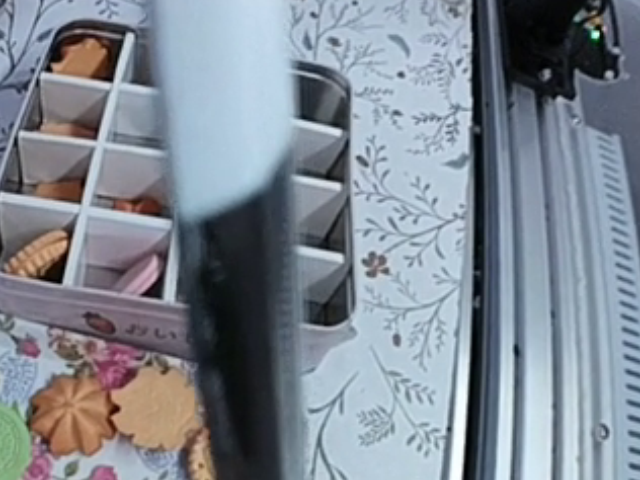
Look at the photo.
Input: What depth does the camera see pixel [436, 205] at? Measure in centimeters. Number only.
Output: 45.7
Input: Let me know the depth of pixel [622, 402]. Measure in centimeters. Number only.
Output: 41.7
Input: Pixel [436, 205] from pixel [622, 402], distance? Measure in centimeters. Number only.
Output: 18.1
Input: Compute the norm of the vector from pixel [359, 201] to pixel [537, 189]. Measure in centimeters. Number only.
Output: 15.0
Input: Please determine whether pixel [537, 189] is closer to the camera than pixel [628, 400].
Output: No
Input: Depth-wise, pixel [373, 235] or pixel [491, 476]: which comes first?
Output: pixel [491, 476]
